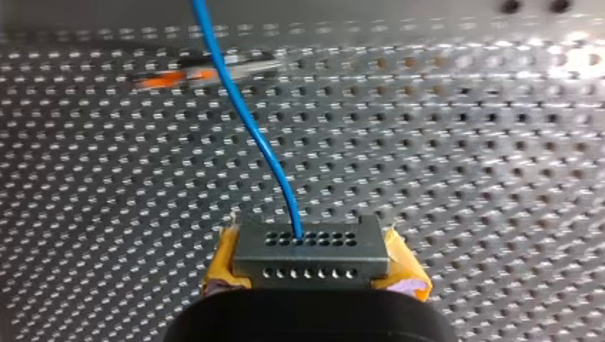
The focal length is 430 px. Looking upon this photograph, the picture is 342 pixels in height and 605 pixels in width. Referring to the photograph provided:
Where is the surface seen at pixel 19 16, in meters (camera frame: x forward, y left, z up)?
(0.360, 0.239, 0.140)

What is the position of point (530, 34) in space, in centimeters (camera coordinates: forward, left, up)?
(28.9, -15.1, 9.9)

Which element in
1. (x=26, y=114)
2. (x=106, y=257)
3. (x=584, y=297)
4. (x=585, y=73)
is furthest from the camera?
(x=106, y=257)

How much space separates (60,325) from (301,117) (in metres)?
0.352

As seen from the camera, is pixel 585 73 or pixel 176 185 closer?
pixel 585 73

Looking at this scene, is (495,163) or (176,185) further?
(176,185)

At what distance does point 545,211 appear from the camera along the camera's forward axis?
1.059 feet

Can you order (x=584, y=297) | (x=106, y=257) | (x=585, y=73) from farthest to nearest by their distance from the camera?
(x=106, y=257) > (x=584, y=297) > (x=585, y=73)

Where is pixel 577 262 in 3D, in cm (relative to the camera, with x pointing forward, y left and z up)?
(33.1, -20.9, -6.1)

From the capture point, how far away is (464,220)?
33.7 centimetres

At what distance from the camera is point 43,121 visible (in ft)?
1.270

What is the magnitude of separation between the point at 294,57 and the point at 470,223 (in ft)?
0.612

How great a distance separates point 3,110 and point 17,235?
12.8cm

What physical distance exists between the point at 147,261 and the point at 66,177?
0.108 m

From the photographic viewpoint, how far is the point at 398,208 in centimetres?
34.5

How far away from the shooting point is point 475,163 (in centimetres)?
32.2

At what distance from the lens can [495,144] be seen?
0.316 metres

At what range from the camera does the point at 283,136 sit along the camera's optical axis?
0.346 meters

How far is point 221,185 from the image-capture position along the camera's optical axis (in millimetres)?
371

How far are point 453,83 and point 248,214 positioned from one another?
195 mm

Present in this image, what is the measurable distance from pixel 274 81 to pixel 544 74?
0.191 m

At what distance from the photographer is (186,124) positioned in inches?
14.17

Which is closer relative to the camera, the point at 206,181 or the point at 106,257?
the point at 206,181
